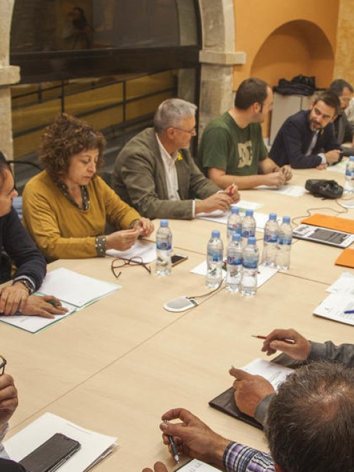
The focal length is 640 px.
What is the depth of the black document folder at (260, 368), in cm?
206.2
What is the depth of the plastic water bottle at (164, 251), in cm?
311.7
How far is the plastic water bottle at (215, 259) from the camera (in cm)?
303.7
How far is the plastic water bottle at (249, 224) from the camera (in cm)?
341.8
